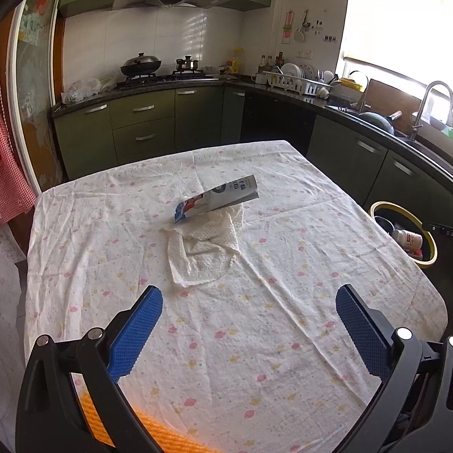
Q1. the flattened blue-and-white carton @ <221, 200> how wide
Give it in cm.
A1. approx. 3.1 cm

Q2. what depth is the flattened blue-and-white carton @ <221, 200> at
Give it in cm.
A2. approx. 29.2 cm

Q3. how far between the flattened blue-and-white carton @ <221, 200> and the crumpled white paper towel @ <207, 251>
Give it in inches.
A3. approx. 2.9 in

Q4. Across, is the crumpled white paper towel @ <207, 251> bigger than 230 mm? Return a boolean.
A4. false

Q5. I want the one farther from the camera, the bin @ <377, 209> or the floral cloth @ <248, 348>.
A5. the bin

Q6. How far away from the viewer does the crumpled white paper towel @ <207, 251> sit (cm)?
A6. approx. 26.8 cm

